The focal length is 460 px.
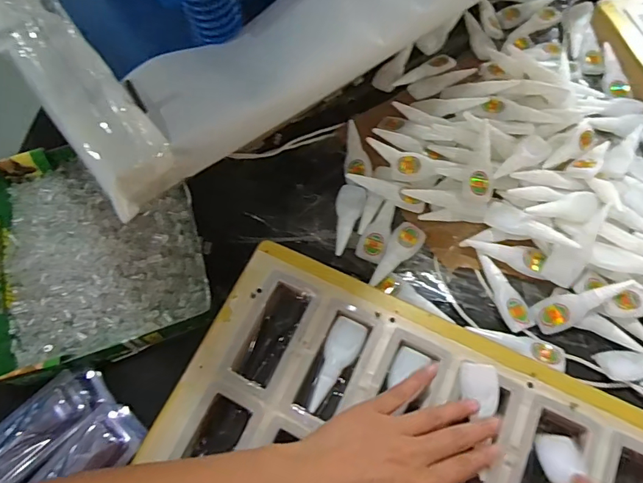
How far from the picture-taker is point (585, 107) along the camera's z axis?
54.1 centimetres

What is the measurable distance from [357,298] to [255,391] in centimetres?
12.4

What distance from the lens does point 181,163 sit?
14.57 inches

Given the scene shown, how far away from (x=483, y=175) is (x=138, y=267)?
0.36 m

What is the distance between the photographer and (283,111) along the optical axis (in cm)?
41.0

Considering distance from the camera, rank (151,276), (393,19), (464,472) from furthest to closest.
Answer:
(151,276), (393,19), (464,472)

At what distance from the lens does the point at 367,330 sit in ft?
1.37

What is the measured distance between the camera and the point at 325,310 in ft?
1.39

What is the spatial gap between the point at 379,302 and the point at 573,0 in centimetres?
50.9

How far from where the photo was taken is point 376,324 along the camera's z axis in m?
0.42

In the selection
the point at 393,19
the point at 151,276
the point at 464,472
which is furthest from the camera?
the point at 151,276

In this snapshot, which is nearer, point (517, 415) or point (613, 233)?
point (517, 415)

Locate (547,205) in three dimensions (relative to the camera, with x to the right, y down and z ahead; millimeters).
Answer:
(220, -36, 459)

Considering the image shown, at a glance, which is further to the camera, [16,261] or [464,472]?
[16,261]

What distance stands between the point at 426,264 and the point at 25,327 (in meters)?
0.41

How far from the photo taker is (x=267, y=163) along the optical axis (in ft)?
1.75

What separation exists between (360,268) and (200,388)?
0.19m

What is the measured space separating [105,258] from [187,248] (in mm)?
85

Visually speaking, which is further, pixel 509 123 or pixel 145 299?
pixel 509 123

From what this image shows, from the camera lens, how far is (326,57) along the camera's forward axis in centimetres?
41.2

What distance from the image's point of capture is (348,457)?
30.9cm

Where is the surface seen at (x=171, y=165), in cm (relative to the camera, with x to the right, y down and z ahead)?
(-12.2, -6.2, 36.3)

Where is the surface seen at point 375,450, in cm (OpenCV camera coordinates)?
(3.7, 14.3, 31.8)
